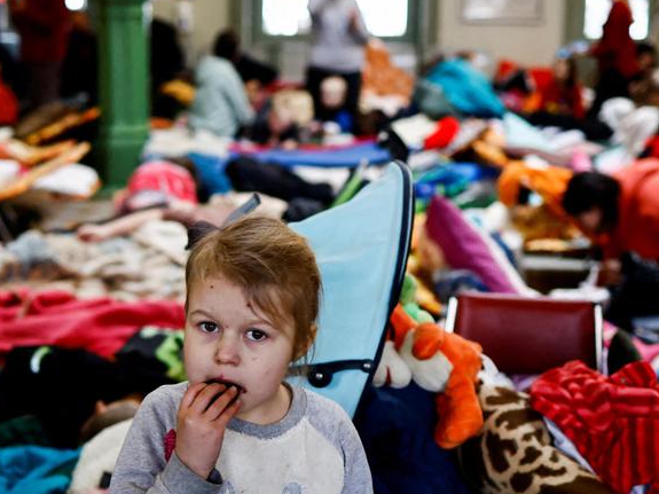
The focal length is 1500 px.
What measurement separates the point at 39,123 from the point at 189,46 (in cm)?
474

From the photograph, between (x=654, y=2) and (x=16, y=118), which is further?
(x=654, y=2)

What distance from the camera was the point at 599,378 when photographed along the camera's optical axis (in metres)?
2.64

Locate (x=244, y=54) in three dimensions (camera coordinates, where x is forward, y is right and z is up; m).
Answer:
(11.86, -0.67, 1.51)

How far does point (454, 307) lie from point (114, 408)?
2.38 ft

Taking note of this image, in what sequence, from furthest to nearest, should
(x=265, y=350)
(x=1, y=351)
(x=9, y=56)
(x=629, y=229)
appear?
(x=9, y=56) → (x=629, y=229) → (x=1, y=351) → (x=265, y=350)

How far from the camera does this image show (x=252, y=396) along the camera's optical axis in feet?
4.93

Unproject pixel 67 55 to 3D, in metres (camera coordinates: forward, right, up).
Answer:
(10.11, -1.77, 1.29)

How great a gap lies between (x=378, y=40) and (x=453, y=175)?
17.5 feet

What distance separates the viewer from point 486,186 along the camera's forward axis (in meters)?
7.55

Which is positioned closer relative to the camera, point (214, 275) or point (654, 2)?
point (214, 275)

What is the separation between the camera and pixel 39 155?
7.24 metres

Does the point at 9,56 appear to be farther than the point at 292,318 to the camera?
Yes

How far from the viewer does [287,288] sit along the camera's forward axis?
151 centimetres

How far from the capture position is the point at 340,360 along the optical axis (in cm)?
217

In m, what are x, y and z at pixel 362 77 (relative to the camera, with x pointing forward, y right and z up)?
(10.36, 0.22, 1.15)

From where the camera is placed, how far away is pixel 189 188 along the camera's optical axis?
6461 mm

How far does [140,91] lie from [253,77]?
3.49 meters

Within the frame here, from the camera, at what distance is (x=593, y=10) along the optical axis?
12688mm

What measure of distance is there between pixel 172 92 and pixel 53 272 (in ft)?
17.0

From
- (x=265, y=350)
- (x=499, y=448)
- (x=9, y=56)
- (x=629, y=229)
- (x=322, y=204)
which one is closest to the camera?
(x=265, y=350)

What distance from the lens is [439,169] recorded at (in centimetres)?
753

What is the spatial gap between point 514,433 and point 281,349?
37.9 inches
